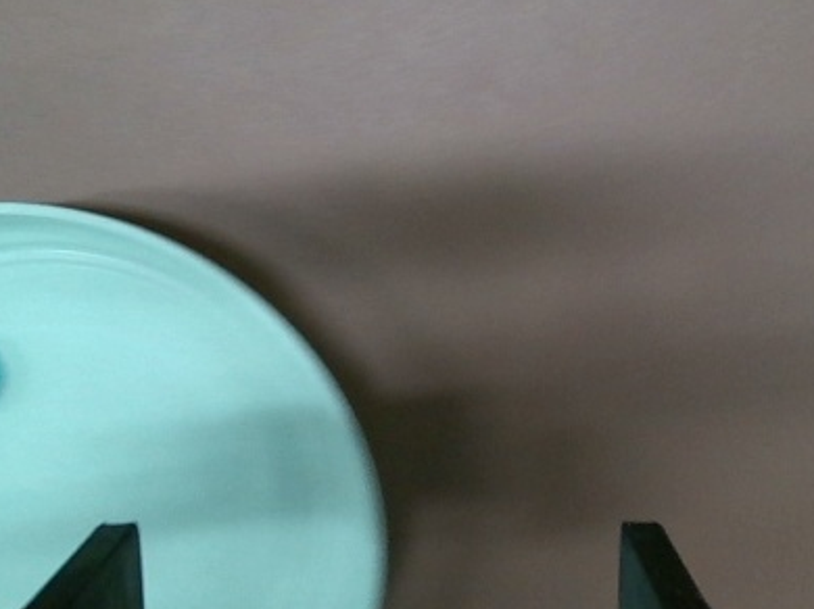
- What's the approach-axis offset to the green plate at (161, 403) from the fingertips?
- 0.076 metres
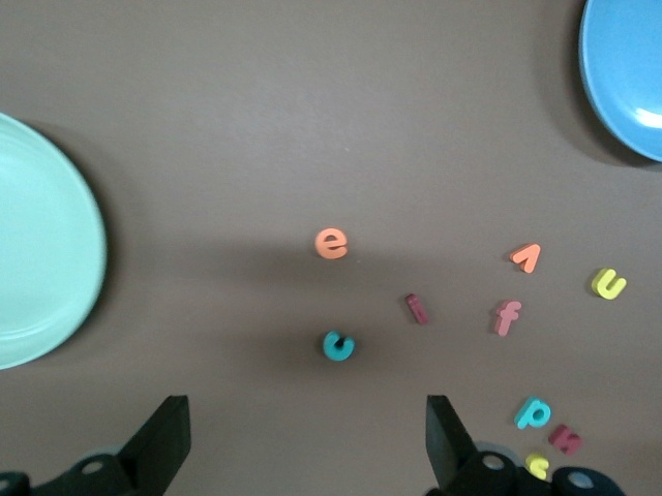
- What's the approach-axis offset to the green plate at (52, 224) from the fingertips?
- 0.149 metres
